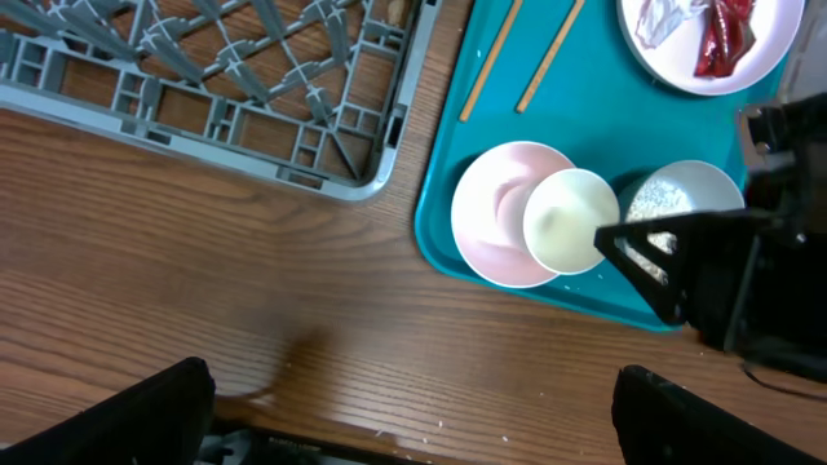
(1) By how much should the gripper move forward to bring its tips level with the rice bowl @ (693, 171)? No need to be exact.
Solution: 288 millimeters
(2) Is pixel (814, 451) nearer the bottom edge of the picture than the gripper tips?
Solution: yes
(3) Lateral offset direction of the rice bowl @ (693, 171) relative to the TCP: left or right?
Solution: right
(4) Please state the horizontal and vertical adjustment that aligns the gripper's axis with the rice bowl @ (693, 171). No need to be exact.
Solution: 248 millimeters to the right, 41 millimeters down
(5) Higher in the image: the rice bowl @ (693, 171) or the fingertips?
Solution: the rice bowl @ (693, 171)
